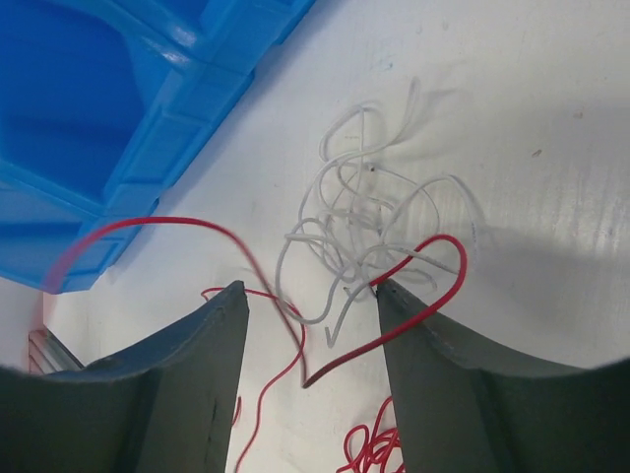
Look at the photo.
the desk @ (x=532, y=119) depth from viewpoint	13.9 cm
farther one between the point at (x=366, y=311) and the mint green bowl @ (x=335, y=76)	mint green bowl not visible
